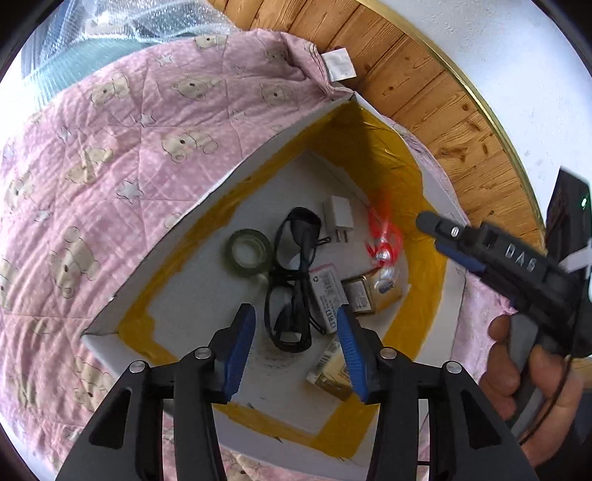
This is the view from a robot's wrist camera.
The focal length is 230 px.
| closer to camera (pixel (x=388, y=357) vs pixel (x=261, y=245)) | pixel (x=388, y=357) |
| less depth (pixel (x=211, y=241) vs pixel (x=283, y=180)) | pixel (x=211, y=241) |
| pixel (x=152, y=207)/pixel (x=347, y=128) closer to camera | pixel (x=152, y=207) |
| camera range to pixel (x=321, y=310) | 22.6 cm |
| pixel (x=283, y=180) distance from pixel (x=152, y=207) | 14.9 cm |
